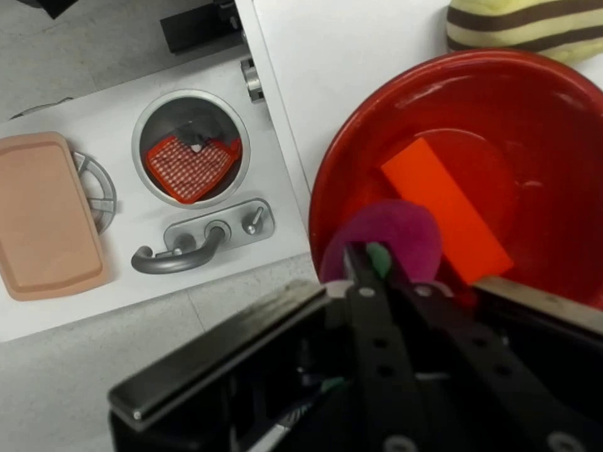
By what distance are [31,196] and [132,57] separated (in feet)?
1.690

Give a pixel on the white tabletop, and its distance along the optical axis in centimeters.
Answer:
(329, 63), 25.1 centimeters

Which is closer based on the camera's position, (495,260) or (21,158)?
(495,260)

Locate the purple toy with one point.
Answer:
(394, 226)

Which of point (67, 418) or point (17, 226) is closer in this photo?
point (17, 226)

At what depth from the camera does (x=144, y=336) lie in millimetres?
1168

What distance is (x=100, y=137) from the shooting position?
0.622 metres

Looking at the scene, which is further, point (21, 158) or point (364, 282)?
point (21, 158)

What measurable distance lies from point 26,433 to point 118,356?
350 mm

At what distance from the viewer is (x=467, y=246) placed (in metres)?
0.252

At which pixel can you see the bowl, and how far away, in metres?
(573, 200), 0.240 metres

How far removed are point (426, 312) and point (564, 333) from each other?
0.101ft

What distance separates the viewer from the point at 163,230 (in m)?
0.650

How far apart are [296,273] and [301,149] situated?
2.882 ft

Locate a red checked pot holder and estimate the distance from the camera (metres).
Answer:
(191, 166), 0.644 metres

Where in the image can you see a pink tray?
[34,216]

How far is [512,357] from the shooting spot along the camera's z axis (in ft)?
0.311

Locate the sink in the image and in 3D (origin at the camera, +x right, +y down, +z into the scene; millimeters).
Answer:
(160,122), at (-196, -144, 635)

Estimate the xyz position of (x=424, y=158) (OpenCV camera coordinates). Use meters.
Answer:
(0.064, -0.036, 0.243)

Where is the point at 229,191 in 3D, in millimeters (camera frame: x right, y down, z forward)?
(-101, -49, 642)

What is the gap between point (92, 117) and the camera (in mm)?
617

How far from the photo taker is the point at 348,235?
0.592ft

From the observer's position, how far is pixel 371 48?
25.0 cm
